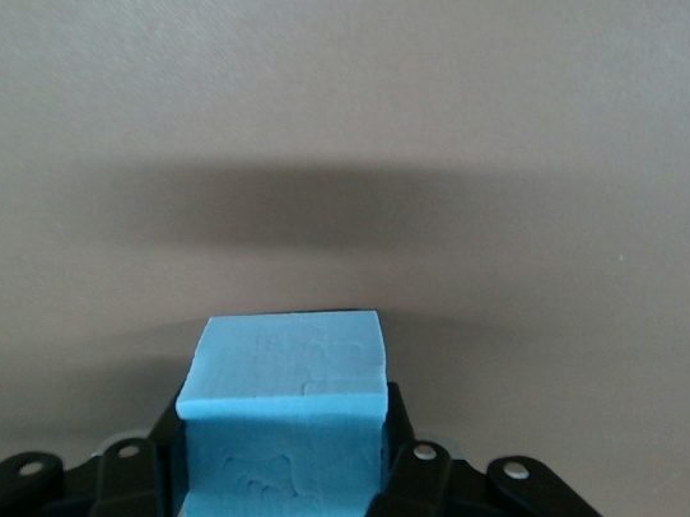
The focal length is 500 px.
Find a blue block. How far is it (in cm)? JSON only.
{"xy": [281, 404], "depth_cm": 13.3}
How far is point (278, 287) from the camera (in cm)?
16.7
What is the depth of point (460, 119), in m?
0.155
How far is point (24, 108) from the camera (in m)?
0.146
